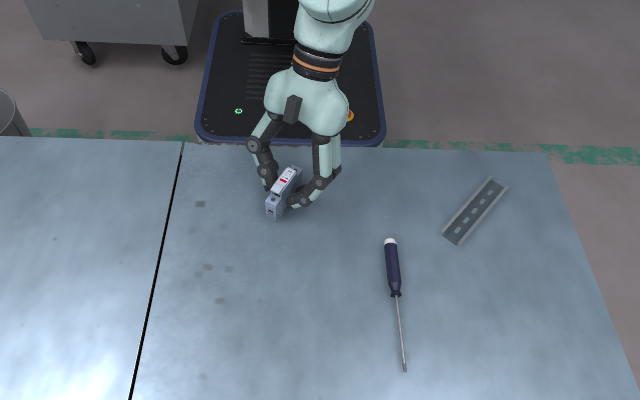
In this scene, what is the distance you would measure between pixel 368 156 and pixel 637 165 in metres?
1.197

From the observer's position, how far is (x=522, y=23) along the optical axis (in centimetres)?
189.1

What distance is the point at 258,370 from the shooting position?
1.798 ft

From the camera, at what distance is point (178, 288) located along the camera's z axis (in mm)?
602

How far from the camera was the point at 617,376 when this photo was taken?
1.877 ft

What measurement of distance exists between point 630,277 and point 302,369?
1105 mm

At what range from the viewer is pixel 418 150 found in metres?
0.771

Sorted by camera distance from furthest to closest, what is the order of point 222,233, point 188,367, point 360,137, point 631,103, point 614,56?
point 614,56 → point 631,103 → point 360,137 → point 222,233 → point 188,367

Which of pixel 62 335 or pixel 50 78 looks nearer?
pixel 62 335

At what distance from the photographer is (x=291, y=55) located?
1267mm

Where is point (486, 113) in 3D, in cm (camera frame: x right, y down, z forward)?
(58.3, -30.3, 156.2)

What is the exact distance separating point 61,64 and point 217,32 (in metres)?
0.660

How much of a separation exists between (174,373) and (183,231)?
0.200 m

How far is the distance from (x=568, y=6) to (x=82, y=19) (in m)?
1.966

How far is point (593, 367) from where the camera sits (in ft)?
1.892

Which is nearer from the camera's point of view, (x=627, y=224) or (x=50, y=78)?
(x=627, y=224)

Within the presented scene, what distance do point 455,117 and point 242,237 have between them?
111.5 centimetres

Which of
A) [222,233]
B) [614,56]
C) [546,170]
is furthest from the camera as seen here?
[614,56]

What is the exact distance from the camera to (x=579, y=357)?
1.912ft

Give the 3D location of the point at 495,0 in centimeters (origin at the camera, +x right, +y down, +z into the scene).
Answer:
(77.9, -88.5, 198.0)

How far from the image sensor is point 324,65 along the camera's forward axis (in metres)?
0.525

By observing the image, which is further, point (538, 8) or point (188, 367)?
point (538, 8)

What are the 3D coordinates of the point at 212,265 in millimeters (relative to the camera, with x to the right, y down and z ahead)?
(-150, 92, 624)
